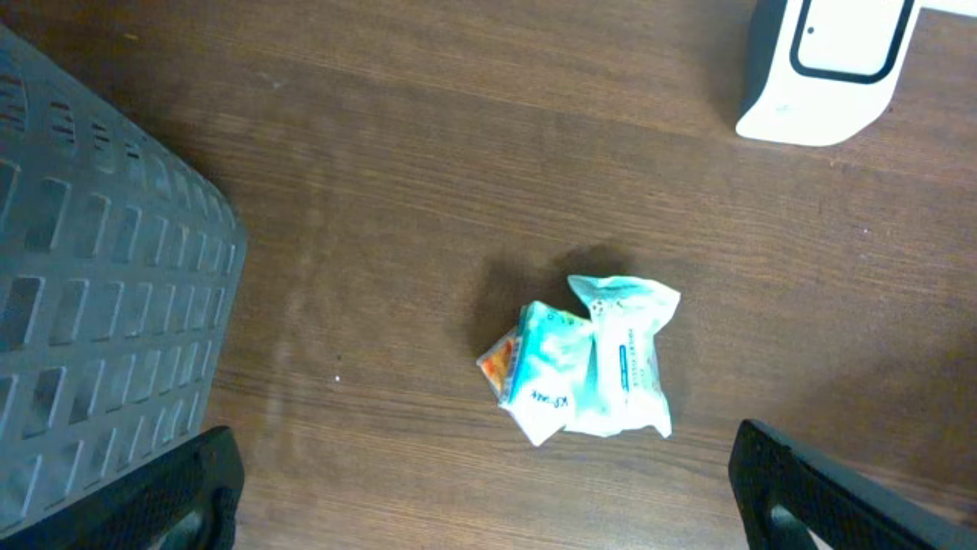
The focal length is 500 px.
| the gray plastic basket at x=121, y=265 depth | 23.3 cm |
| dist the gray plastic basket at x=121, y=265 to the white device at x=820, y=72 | 44.5 cm |
